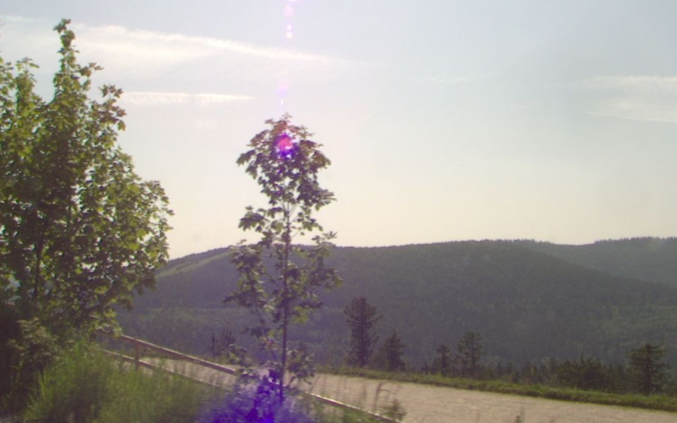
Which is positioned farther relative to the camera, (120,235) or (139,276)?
(139,276)

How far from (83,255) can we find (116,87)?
105 inches

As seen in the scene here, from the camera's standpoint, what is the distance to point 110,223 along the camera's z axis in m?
8.87

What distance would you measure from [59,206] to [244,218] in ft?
8.02

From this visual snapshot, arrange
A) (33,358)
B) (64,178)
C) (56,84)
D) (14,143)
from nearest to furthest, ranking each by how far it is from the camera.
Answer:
(33,358)
(14,143)
(64,178)
(56,84)

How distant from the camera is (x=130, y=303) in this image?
9.62m

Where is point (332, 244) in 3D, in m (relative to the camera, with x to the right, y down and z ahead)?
(-0.09, 0.40, 8.74)

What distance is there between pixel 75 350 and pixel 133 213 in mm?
2440

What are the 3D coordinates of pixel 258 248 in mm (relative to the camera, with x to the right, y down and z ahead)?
(-1067, 474, 9326)

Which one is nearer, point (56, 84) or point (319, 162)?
point (319, 162)

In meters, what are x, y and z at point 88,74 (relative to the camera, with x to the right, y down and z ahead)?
(-3.59, -1.89, 10.00)

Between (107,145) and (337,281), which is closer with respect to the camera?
(337,281)

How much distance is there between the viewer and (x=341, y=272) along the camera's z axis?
842 centimetres

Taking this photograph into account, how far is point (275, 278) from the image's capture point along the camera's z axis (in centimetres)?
853

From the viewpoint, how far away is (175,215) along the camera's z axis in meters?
10.8

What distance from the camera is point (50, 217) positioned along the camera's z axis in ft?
28.1

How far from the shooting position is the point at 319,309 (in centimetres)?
843

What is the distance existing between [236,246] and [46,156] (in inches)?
126

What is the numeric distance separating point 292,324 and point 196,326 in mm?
2597

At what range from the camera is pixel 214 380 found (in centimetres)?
5592

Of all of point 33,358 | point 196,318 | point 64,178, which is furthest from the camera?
point 64,178

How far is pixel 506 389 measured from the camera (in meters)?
50.3

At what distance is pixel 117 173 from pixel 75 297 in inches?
76.8
